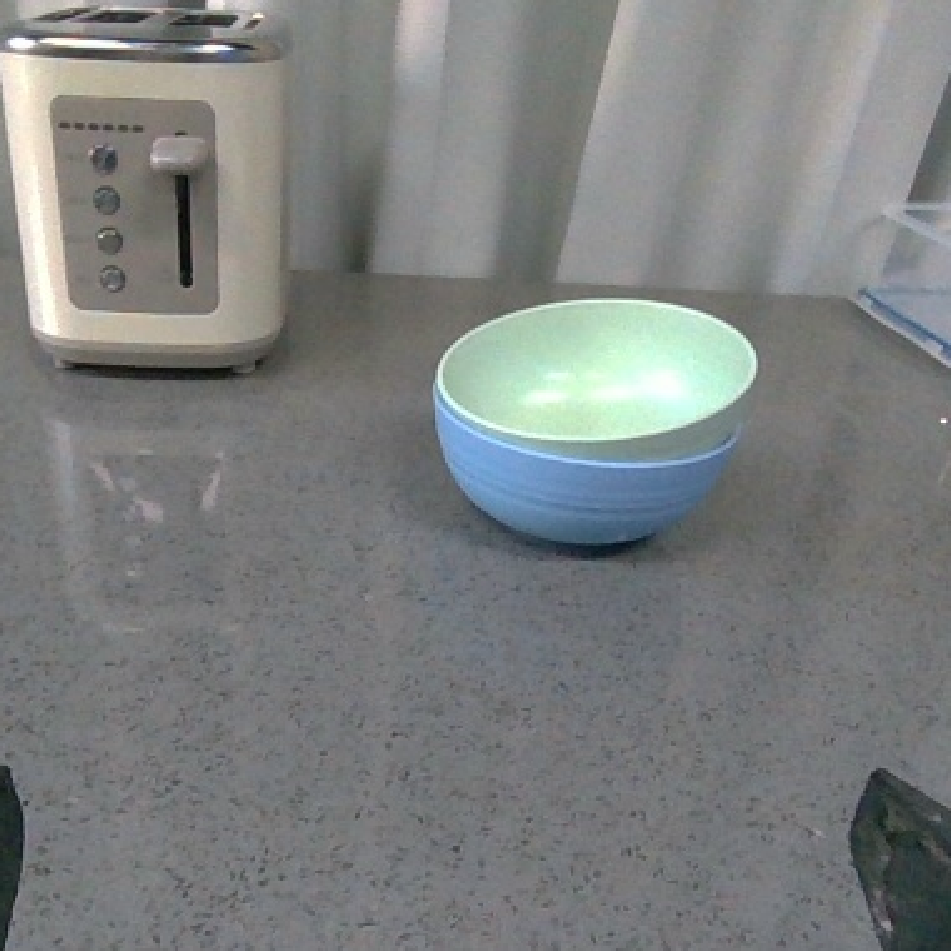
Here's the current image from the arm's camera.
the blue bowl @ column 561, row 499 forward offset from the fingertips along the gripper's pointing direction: 0.294 metres.
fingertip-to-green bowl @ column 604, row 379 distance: 0.422 metres.
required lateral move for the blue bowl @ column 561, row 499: Right.
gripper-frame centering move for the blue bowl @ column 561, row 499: Right by 0.084 metres; down by 0.100 metres.
